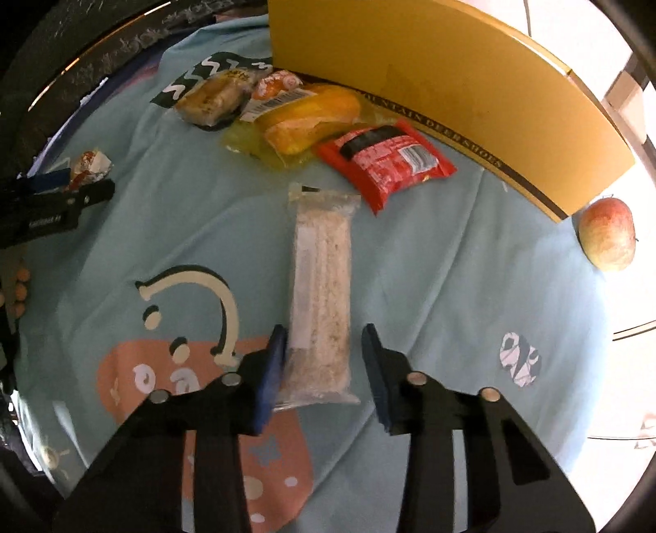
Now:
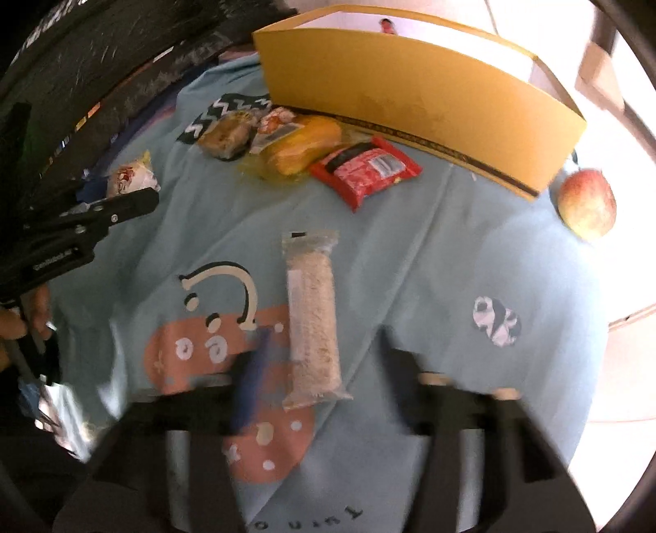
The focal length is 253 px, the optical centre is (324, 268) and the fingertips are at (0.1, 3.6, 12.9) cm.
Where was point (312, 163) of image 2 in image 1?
[323, 143]
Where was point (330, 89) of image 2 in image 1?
[351, 54]
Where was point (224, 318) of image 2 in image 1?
[194, 346]
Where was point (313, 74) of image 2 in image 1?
[331, 33]
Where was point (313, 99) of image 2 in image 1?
[328, 64]
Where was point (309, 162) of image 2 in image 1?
[320, 141]
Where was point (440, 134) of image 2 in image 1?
[475, 131]
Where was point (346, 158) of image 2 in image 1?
[366, 142]
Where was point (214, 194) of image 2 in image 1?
[190, 172]
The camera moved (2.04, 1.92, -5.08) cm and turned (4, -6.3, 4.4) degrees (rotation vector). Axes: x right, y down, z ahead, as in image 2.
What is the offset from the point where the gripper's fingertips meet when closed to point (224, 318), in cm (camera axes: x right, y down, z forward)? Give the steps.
Match in image 1: (194, 346)
Lens distortion: too large to triangulate
Depth: about 17.7 cm
Right of the camera: about -7.5 cm
Down from the camera: about 3.7 cm
From the fingertips = (right, down, depth) - fingertips = (-7.5, 3.7, 17.7) - (0.1, 3.6, 12.9) = (-7.6, 0.1, 4.8) cm
Is that point where the fingertips would close? no
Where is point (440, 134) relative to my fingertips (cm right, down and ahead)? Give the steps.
Match in image 1: (475, 131)
Lens distortion: too large to triangulate
Depth: about 19.3 cm
Right of the camera: about 10.8 cm
Down from the camera: about -12.5 cm
From the fingertips = (right, down, depth) - fingertips = (10.8, -12.5, 19.3) - (0.1, 3.6, 12.9) = (10.7, -16.1, 6.4) cm
Is that point where the fingertips would close? no
